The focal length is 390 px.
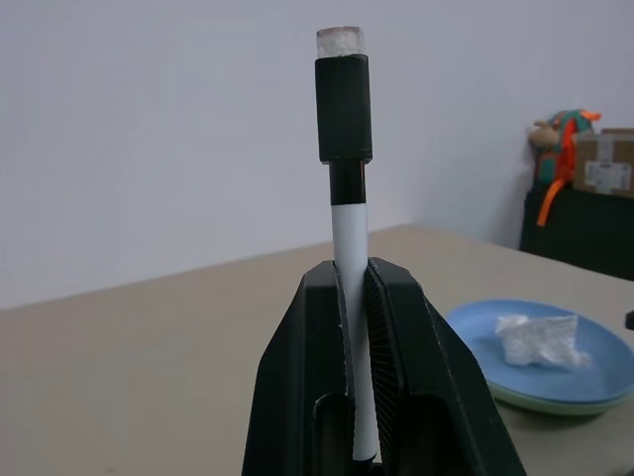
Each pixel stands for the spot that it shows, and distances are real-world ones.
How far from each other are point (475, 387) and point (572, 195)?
3.728 feet

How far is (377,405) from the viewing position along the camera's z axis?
0.239ft

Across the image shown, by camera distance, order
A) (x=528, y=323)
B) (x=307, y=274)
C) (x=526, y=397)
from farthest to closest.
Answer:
(x=528, y=323) > (x=526, y=397) > (x=307, y=274)

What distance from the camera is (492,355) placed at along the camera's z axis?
1.350ft

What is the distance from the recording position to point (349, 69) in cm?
8.8

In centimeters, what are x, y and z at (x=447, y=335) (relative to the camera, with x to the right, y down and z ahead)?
(2.2, 1.7, 6.9)

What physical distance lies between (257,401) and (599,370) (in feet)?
1.437

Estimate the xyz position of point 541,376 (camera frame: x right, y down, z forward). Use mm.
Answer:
(215, 131, 377)

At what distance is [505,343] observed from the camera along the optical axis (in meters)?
0.405

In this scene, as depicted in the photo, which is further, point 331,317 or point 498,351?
point 498,351

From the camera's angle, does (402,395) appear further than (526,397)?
No

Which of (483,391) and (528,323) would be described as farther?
(528,323)

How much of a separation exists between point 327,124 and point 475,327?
432 mm

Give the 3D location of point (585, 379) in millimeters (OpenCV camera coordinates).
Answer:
(253, 131, 368)

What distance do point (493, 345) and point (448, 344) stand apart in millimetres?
411

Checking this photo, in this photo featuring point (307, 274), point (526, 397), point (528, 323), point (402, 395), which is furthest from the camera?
point (528, 323)

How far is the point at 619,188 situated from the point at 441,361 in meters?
1.093

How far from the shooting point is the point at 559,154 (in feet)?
3.327

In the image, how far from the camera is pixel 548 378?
37.3 cm

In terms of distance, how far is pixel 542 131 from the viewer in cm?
102.5

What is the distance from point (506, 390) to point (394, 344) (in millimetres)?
337

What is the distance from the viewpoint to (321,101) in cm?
9.0

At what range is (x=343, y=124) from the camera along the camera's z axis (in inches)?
3.56
